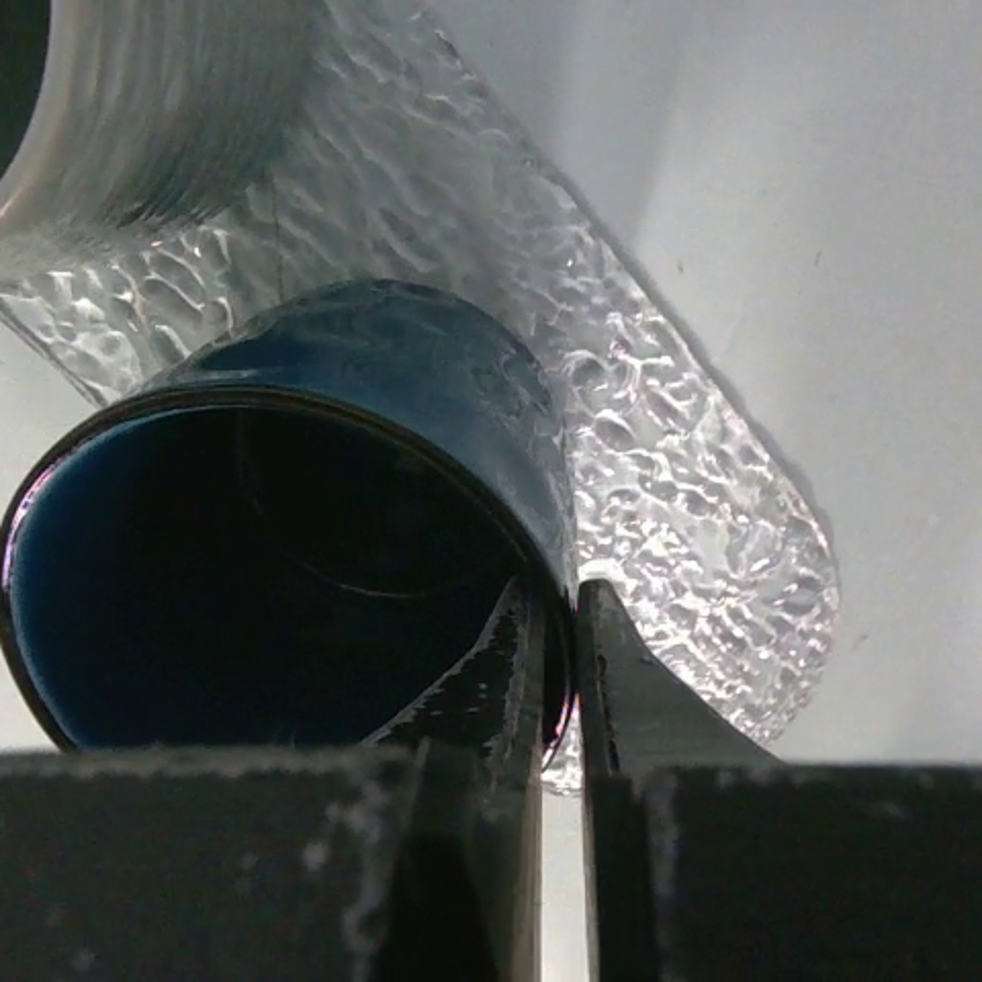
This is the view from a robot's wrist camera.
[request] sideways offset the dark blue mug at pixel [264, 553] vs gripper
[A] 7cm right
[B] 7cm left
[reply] [B]
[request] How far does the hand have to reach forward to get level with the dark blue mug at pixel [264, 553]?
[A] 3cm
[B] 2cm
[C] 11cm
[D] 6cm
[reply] [A]
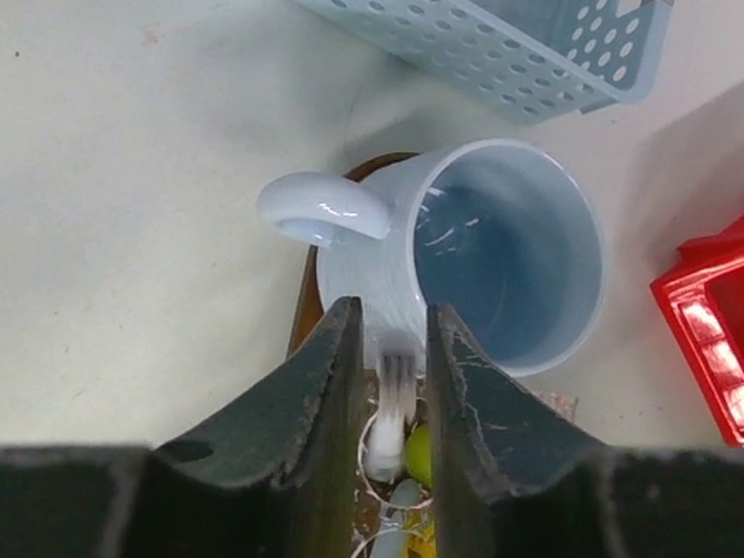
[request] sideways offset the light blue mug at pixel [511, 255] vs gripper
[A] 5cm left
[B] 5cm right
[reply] [B]
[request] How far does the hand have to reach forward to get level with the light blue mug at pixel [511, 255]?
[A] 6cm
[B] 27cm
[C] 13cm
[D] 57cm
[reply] [C]
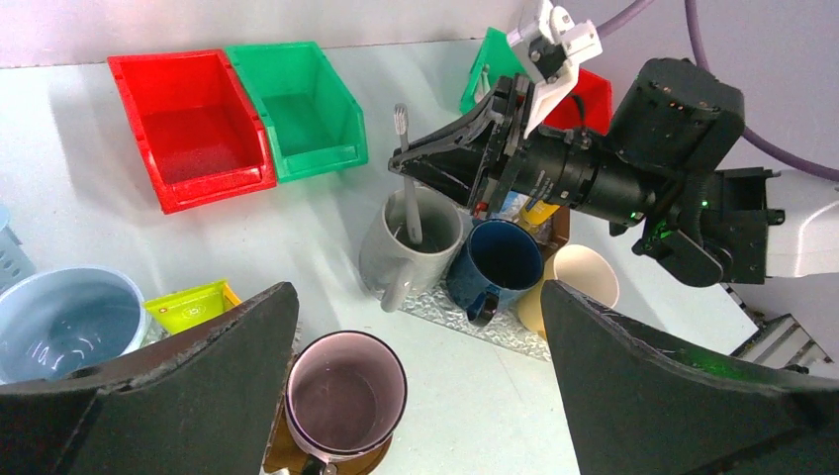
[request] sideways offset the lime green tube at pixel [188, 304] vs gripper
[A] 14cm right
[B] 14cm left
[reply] [B]
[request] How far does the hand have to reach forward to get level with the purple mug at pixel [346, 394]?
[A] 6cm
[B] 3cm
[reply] [A]
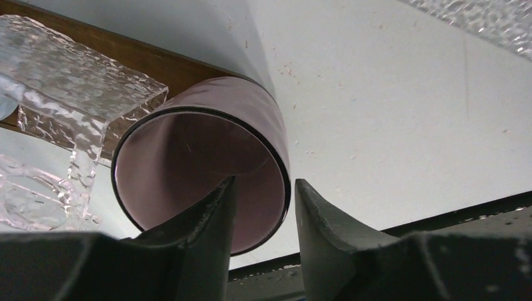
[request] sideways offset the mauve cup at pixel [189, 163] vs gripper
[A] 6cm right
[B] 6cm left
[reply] [B]
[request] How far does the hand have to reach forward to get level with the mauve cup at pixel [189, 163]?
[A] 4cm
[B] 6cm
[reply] [A]
